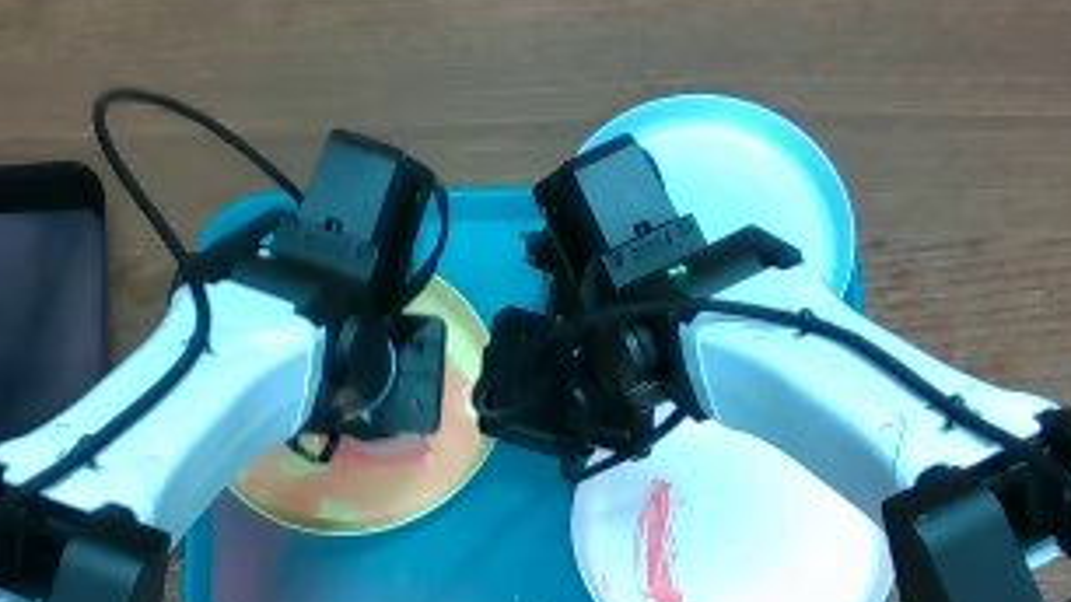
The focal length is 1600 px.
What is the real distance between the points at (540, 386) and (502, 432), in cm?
3.2
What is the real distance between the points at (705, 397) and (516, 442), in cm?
19.3
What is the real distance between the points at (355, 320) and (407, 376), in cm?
17.0
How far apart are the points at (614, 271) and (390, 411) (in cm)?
15.8
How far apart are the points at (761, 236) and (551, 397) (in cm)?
17.2
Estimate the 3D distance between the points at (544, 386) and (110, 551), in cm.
39.9
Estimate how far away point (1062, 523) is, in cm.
55.2
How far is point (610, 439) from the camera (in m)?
0.87
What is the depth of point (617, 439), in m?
0.87
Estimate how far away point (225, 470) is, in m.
0.61
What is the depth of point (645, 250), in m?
0.76
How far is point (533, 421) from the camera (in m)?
0.85
